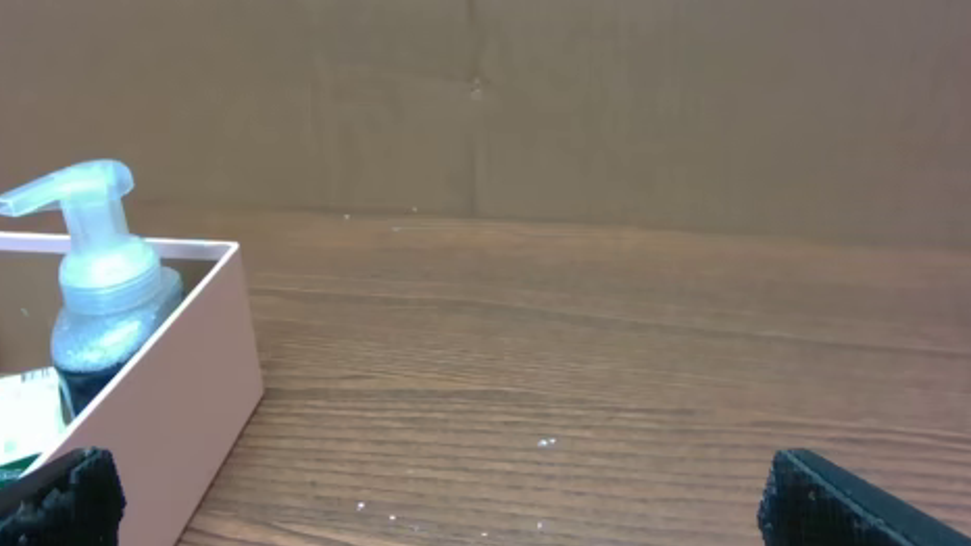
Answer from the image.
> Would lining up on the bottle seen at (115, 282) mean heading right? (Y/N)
N
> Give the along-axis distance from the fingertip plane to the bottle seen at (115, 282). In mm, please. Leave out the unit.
191
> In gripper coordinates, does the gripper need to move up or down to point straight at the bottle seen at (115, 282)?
down
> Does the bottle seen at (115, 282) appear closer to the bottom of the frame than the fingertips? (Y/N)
N
